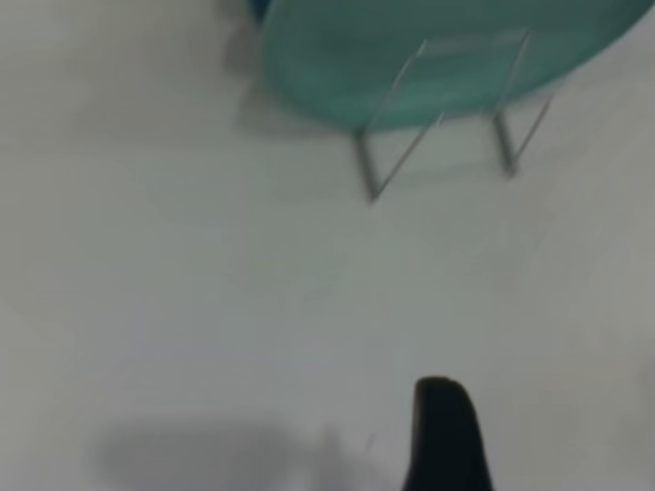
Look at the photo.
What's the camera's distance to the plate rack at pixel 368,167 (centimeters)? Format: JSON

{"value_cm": 49.1}

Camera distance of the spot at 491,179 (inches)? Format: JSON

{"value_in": 19.5}

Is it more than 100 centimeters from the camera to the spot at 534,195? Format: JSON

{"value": false}

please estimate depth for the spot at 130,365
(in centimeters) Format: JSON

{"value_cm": 45.1}

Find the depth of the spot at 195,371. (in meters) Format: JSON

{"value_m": 0.452}

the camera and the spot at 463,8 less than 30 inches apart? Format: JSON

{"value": true}

